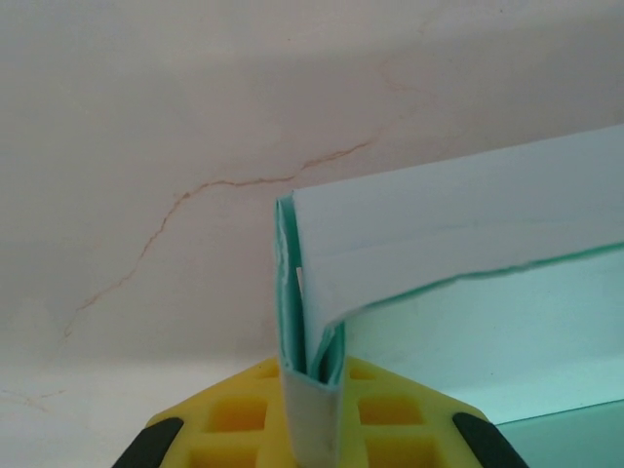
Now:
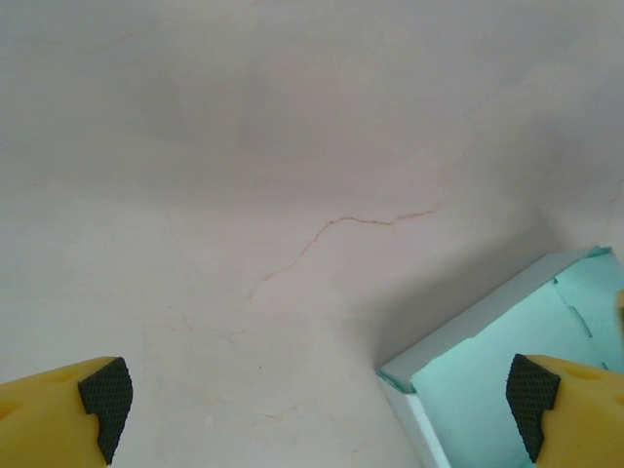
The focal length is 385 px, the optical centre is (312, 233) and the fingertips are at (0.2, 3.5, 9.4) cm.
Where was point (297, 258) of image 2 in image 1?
[135, 263]
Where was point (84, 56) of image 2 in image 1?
out of view
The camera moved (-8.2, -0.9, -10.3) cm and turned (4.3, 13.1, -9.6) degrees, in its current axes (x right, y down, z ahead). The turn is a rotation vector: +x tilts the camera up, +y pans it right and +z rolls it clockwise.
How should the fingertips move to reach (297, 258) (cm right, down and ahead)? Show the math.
Match in image 1: (135, 263)
Lens distortion: small
Without the rotation = (135, 263) rotated by (-4.3, -13.1, 9.6) degrees = (6, 256)
Parallax in x = 6 − 297 = -291 px
Pixels from centre = 6 − 312 = -306 px
Depth = (focal length × move right − pixels from centre × move ahead) ÷ parallax = (385 × (-8.2) − (-306) × (-10.3)) ÷ (-291) = (-3157 − 3151.8) ÷ (-291) = -6308.8 ÷ (-291) = 21.7 cm
Right of the camera = (x − centre x) × depth ÷ focal length = (297 − 312) × 21.7 ÷ 385 = -0.8 cm
Down from the camera = (y − centre y) × depth ÷ focal length = (258 − 233) × 21.7 ÷ 385 = 1.4 cm
Offset = (right, down, depth) − fingertips = (-0.8, 1.4, 21.7) − (0.2, 3.5, 9.4) = (-1.0, -2.1, 12.3) cm
Is that point where the fingertips would close? no
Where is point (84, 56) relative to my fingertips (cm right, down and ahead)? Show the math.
Match in image 1: out of view, so can't triangulate
Estimated depth ≈ 20.7 cm
Right of the camera ≈ -12.5 cm
Down from the camera ≈ -9.7 cm
Offset = (right, down, depth) − fingertips = (-12.5, -9.7, 20.7) − (0.2, 3.5, 9.4) = (-12.7, -13.2, 11.3) cm
Is that point where the fingertips would close? no
